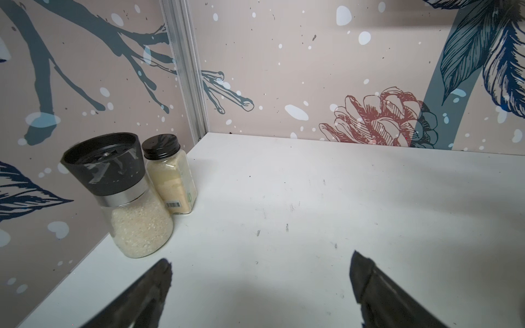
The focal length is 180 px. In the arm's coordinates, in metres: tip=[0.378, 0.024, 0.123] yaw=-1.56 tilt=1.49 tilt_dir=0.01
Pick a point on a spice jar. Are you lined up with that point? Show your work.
Spice jar: pixel (170, 175)
Going straight down, the gripper lands: below the picture
Error right in the picture ~ -0.117 m
Error up in the picture ~ 0.138 m
Picture right, in the arm's axes = (cos(yaw), sin(yaw)) = (cos(-1.56), sin(-1.56)) = (0.011, -1.000)
Picture up, in the arm's axes = (-sin(yaw), cos(yaw)) = (1.000, 0.011)
Move = error right * picture right + error up * picture up = -0.117 * (0.011, -1.000) + 0.138 * (1.000, 0.011) = (0.137, 0.119) m
New position = tip + move = (0.378, 0.024) + (0.137, 0.119) = (0.515, 0.143) m
Distance to move = sqrt(0.137**2 + 0.119**2) = 0.181 m
Lined up (within 0.02 m)? 0.181 >= 0.02, so no
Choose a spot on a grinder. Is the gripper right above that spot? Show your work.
Grinder: pixel (125, 199)
Going straight down, the gripper lands: below the picture
Error right in the picture ~ -0.140 m
Error up in the picture ~ 0.088 m
Picture right, in the arm's axes = (cos(yaw), sin(yaw)) = (cos(-1.56), sin(-1.56)) = (0.011, -1.000)
Picture up, in the arm's axes = (-sin(yaw), cos(yaw)) = (1.000, 0.011)
Move = error right * picture right + error up * picture up = -0.140 * (0.011, -1.000) + 0.088 * (1.000, 0.011) = (0.086, 0.141) m
New position = tip + move = (0.378, 0.024) + (0.086, 0.141) = (0.464, 0.165) m
Distance to move = sqrt(0.086**2 + 0.141**2) = 0.165 m
Lined up (within 0.02 m)? 0.165 >= 0.02, so no
